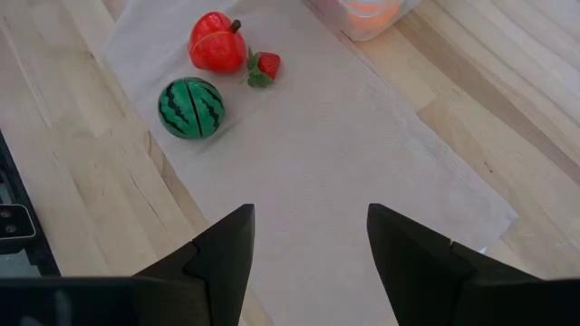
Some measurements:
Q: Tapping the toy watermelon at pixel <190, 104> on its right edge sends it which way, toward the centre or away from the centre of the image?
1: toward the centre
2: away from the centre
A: 2
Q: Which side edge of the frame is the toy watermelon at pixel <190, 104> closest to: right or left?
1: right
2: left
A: 2
